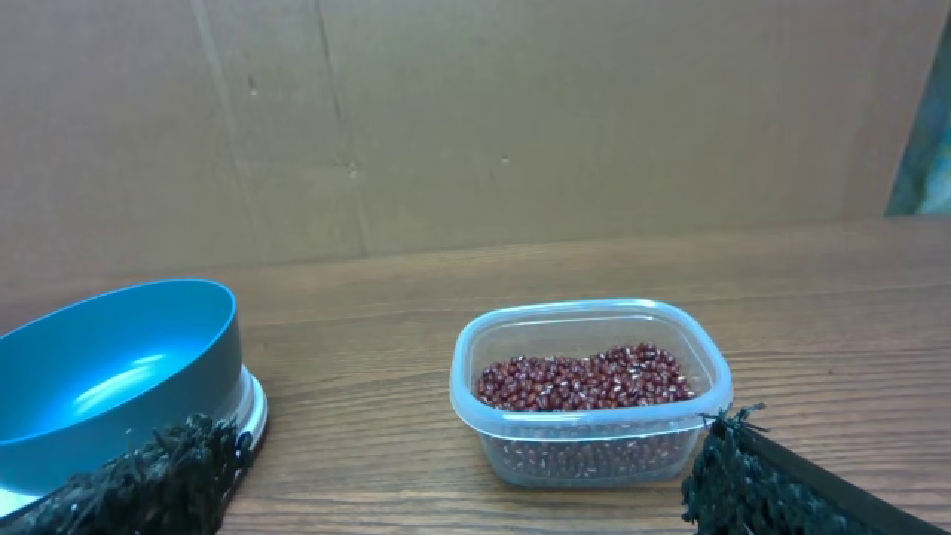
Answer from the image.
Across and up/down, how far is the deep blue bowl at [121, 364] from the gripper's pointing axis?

27.3 centimetres to the left, 15.3 centimetres down

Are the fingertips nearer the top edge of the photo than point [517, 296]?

no

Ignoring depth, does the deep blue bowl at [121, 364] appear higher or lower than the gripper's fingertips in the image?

higher

